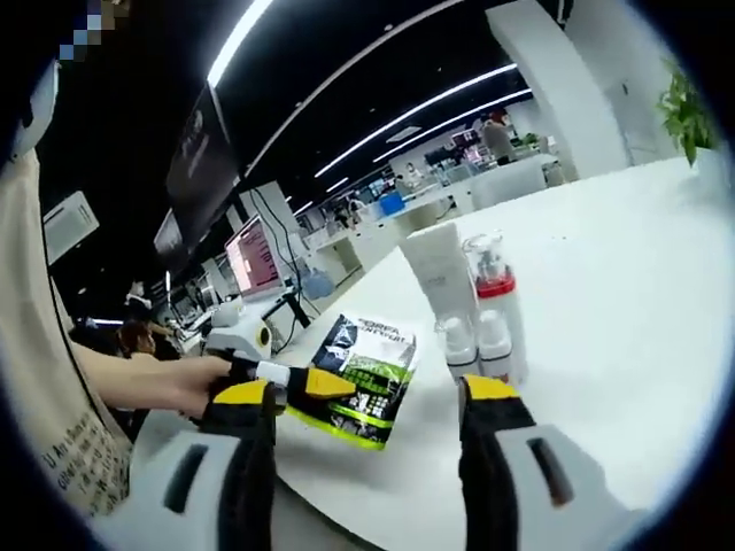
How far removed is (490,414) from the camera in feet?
0.23

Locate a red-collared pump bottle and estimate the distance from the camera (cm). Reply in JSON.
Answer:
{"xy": [493, 293], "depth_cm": 18.8}

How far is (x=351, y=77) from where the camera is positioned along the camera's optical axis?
7.903 ft

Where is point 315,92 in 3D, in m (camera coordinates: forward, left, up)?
(2.356, 0.633, 2.294)

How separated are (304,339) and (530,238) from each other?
2.158 ft

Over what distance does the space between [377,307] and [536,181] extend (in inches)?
38.86

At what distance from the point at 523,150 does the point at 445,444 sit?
4674 mm

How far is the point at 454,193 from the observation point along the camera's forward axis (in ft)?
7.70

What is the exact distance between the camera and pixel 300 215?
207.49 inches

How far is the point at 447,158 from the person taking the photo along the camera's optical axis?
14.725ft

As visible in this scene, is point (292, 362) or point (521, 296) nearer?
point (521, 296)

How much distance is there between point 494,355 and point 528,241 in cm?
46.2

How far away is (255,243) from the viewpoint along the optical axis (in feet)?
2.24

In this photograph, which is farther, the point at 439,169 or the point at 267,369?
the point at 439,169

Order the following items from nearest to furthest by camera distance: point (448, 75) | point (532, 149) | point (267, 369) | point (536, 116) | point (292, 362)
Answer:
point (267, 369) < point (292, 362) < point (448, 75) < point (532, 149) < point (536, 116)

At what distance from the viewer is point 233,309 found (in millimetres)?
267

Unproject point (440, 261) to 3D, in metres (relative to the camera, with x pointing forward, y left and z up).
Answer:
(0.215, -0.069, 0.012)

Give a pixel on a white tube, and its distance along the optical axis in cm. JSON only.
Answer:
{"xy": [459, 343], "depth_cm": 18.4}

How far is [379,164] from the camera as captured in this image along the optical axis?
508.8 centimetres

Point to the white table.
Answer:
[620, 276]
